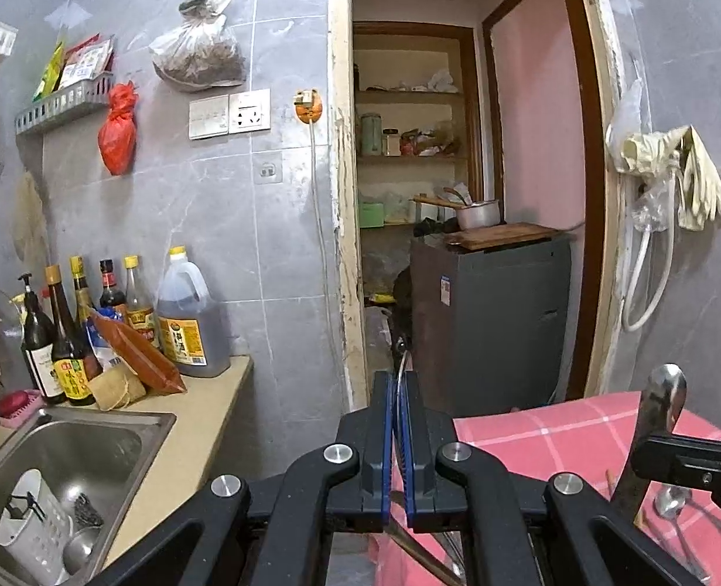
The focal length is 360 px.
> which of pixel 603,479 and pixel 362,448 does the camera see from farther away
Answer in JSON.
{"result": "pixel 603,479"}
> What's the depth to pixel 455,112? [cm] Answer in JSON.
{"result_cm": 191.3}
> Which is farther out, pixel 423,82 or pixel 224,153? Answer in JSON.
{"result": "pixel 423,82"}
